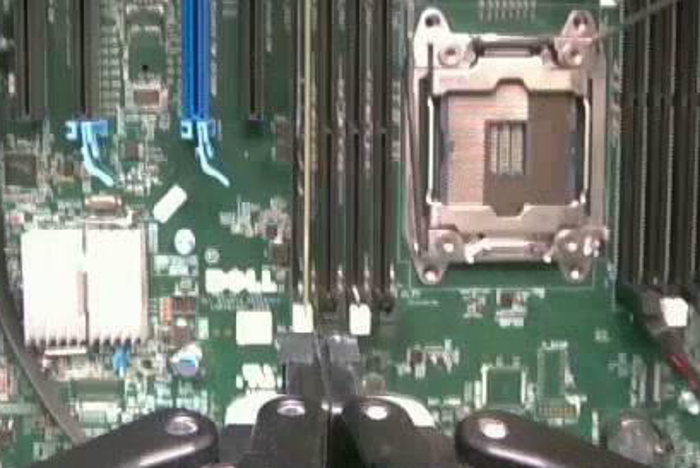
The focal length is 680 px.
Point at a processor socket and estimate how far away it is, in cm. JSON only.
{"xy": [507, 112], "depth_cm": 25.4}
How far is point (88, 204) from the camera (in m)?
0.255
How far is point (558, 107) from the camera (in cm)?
25.4
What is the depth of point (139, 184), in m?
0.257
